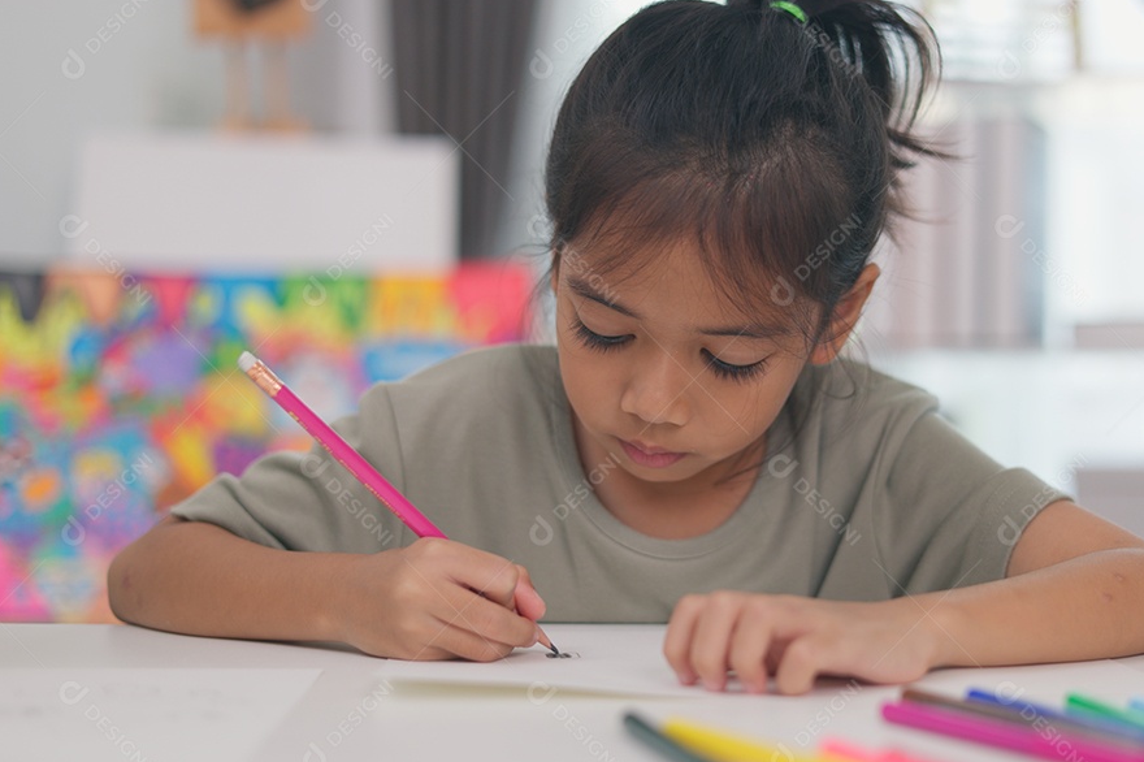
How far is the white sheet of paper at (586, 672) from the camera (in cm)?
66.6
